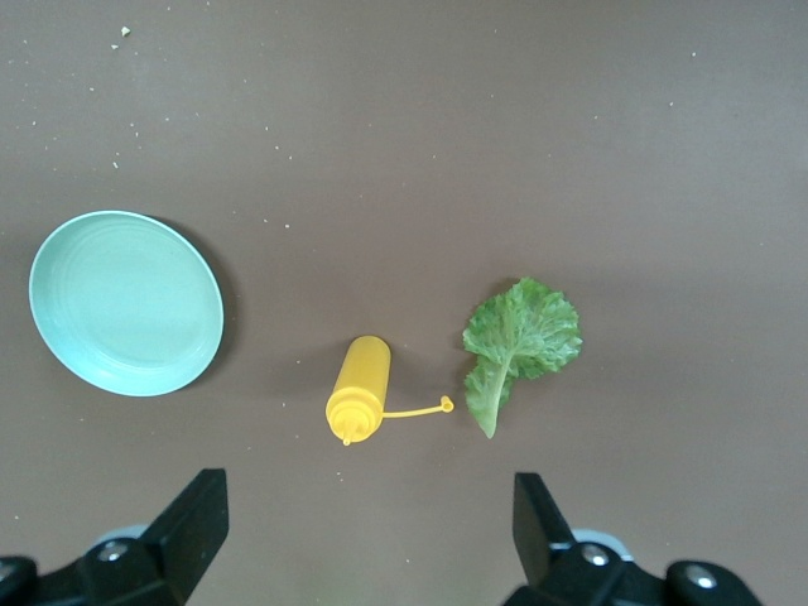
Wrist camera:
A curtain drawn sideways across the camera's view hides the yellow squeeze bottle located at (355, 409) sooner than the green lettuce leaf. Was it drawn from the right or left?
left
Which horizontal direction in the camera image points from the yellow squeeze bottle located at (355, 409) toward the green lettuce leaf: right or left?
right
